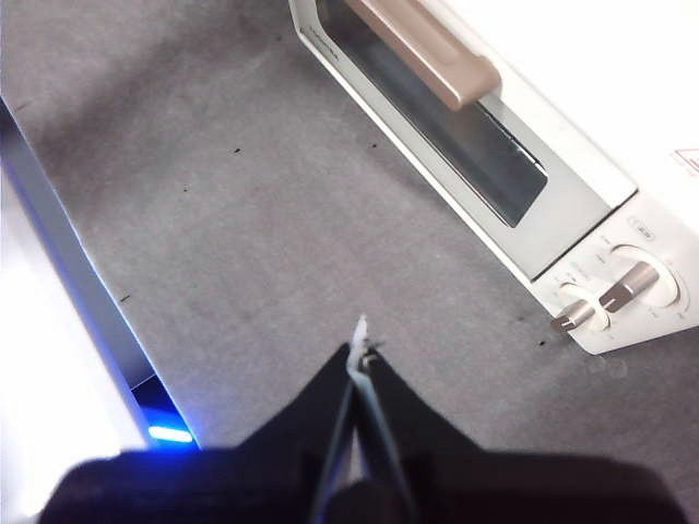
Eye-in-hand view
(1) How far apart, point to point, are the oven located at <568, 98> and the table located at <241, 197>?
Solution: 28.6 cm
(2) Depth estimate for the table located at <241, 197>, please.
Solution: 42.4 cm
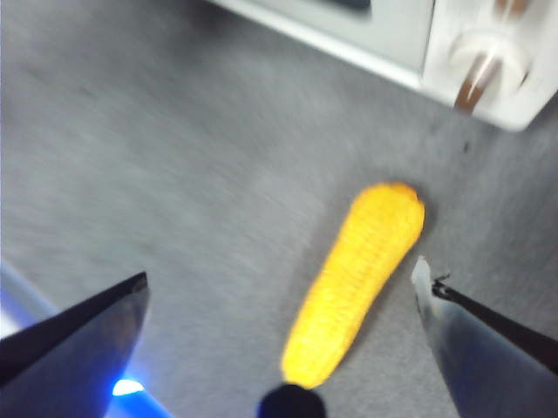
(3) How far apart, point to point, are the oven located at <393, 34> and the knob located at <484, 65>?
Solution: 5.6 cm
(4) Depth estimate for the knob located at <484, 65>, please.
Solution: 17.4 cm
